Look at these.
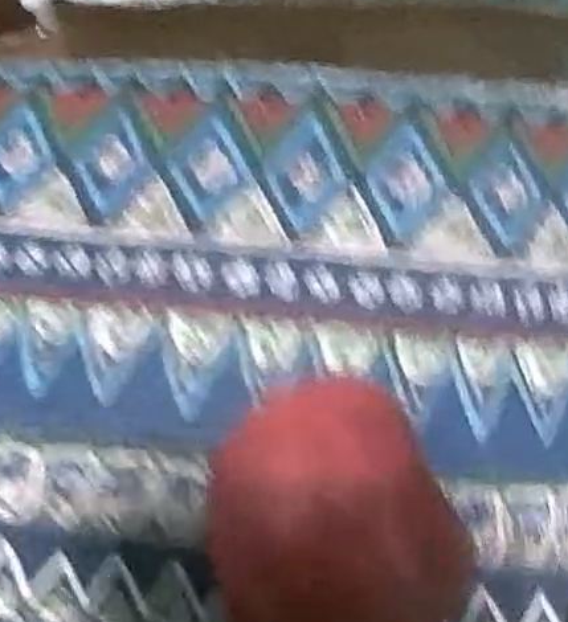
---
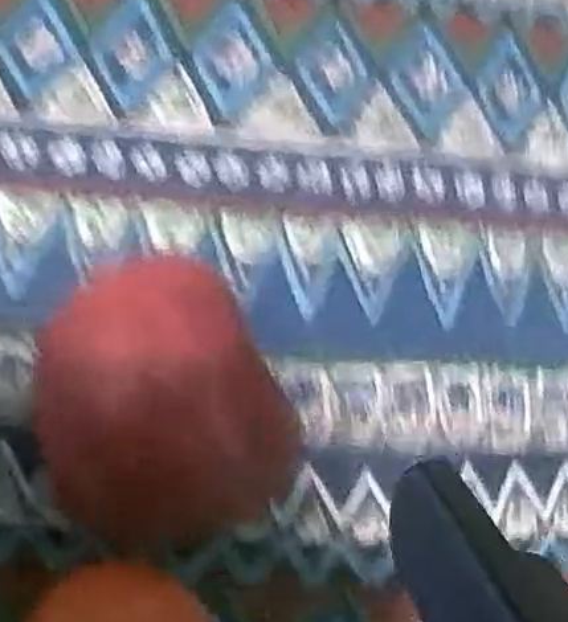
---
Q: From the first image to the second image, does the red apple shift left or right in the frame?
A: left
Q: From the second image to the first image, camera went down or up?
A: up
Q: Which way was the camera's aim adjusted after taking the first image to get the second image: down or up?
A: down
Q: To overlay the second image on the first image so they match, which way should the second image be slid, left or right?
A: right
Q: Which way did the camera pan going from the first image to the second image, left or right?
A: right
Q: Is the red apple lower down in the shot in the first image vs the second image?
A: yes
